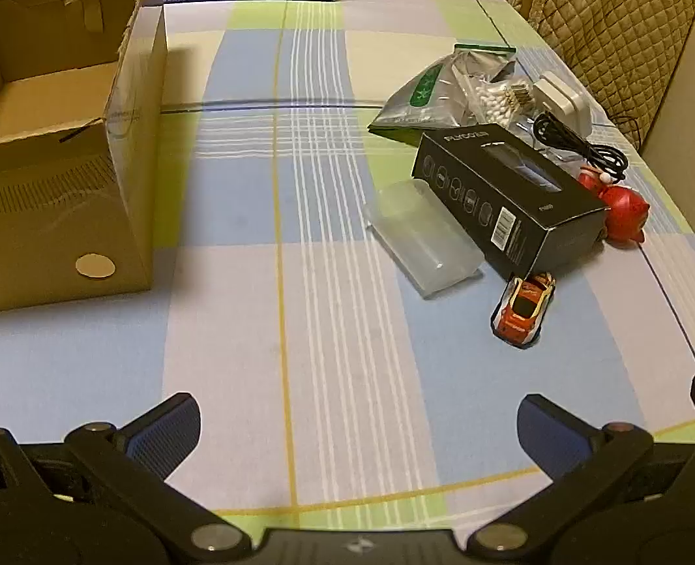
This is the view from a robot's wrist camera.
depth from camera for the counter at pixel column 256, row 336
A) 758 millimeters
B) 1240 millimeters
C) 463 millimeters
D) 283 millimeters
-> D)
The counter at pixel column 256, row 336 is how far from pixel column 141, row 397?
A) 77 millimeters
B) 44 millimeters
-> A)
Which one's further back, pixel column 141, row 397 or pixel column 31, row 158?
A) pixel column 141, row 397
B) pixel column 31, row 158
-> A)
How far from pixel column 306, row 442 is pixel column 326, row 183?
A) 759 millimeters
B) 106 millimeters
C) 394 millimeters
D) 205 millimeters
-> D)
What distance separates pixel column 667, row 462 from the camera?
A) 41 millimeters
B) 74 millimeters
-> B)
